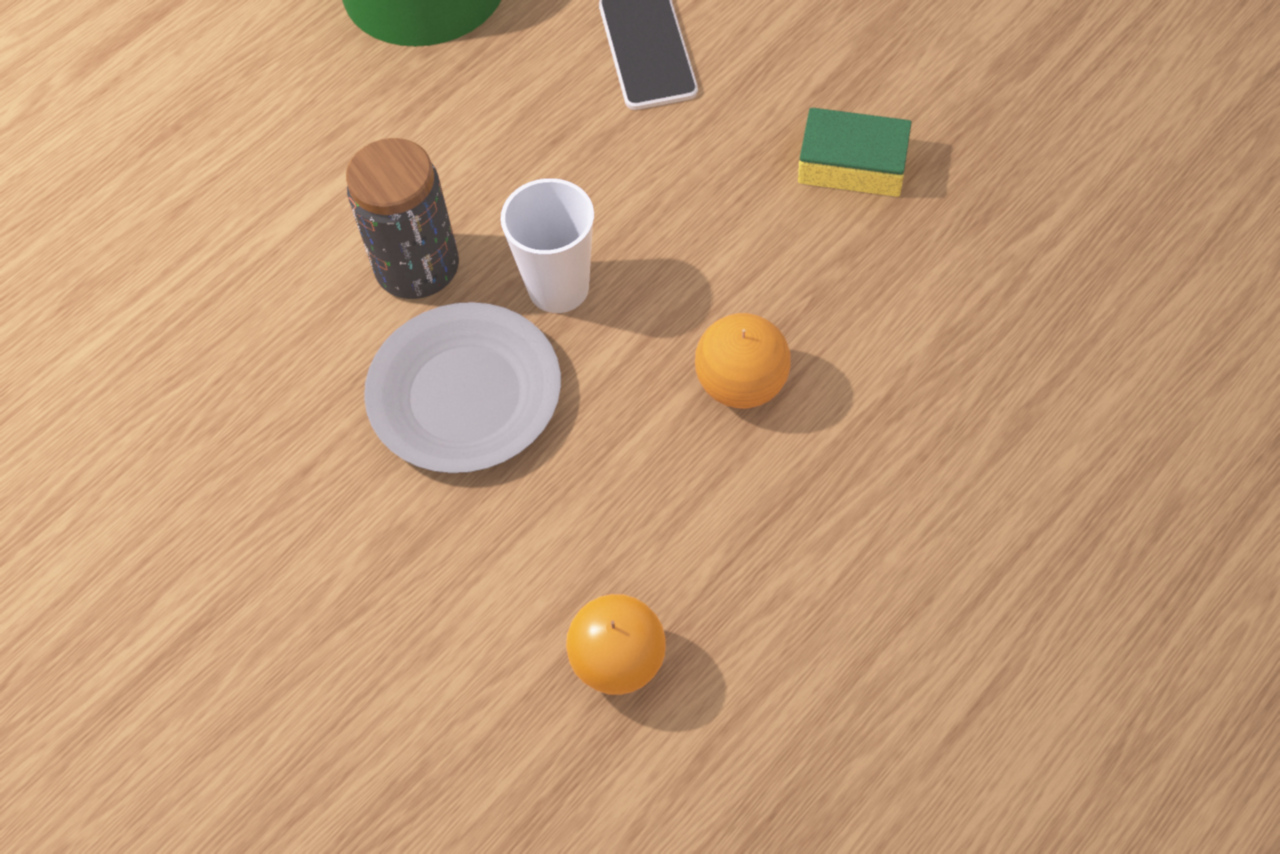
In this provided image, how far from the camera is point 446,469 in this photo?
121.0cm

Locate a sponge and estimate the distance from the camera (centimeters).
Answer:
(854, 151), 132.4 centimeters

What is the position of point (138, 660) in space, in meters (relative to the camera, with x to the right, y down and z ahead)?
(-0.387, 0.180, 1.162)

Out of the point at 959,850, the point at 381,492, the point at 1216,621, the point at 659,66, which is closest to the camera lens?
the point at 959,850

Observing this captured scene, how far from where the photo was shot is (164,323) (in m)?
1.312

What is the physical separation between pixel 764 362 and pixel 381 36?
0.546 meters

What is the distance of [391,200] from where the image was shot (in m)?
1.196

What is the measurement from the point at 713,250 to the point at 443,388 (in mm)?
268

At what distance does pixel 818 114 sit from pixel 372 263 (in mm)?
417

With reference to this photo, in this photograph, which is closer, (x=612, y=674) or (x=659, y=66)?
(x=612, y=674)

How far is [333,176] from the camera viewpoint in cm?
138.3

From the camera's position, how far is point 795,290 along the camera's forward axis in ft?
4.267

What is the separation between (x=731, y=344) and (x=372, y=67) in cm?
50.0

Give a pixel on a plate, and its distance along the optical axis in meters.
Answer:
[462,387], 1.263 meters

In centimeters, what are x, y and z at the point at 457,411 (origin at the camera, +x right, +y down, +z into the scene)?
(-15.2, -1.3, 125.2)

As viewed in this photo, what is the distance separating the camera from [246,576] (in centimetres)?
119.2

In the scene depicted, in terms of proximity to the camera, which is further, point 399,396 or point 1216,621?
point 399,396

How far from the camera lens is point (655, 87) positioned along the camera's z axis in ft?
4.617

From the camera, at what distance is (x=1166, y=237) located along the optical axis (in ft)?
4.301
